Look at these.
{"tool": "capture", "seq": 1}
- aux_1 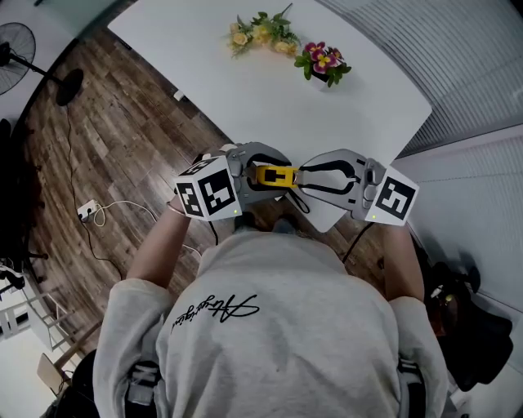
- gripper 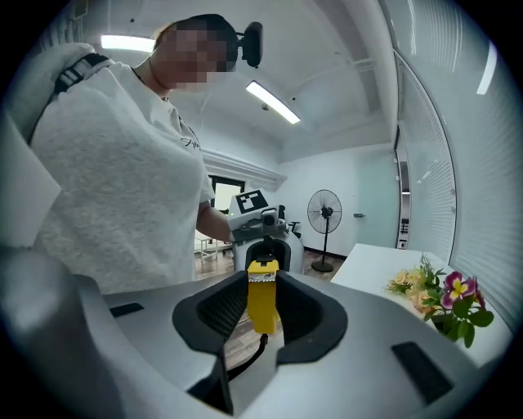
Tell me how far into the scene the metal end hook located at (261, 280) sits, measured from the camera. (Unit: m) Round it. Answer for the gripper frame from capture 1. 0.1 meters.
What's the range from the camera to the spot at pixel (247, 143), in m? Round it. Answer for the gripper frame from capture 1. 3.0 meters.
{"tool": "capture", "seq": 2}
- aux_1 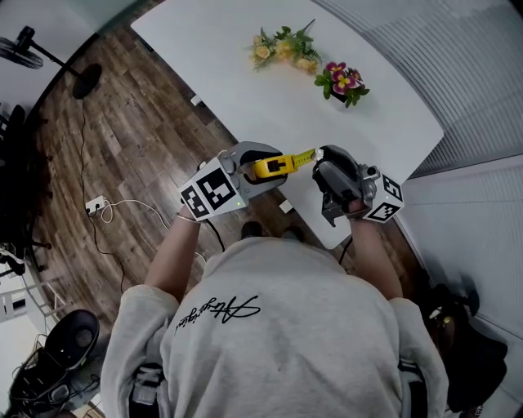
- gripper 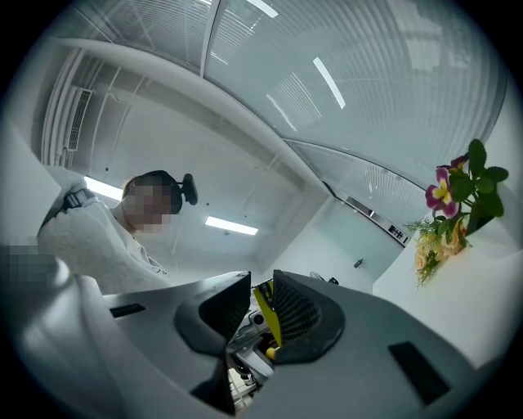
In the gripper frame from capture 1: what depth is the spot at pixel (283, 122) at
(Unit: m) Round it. 2.8 meters.
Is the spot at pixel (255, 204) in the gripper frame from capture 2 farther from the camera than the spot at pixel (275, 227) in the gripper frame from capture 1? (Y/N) Y.
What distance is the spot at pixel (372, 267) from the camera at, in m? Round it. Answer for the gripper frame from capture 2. 1.7 meters.
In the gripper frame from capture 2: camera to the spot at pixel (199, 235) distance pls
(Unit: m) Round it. 2.8 meters.
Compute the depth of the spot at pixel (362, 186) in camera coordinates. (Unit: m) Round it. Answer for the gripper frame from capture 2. 1.0 meters.
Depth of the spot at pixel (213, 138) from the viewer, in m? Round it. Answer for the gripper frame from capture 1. 2.4 meters.
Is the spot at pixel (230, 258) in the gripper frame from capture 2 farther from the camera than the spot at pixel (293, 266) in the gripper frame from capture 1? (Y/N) Y.
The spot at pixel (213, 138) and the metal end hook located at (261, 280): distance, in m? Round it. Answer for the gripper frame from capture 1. 3.1 meters.
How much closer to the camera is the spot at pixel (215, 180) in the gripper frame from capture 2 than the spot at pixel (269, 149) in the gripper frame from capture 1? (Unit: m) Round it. 1.1 meters.
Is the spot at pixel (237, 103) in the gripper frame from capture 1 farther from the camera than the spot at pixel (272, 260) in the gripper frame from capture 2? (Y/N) N.
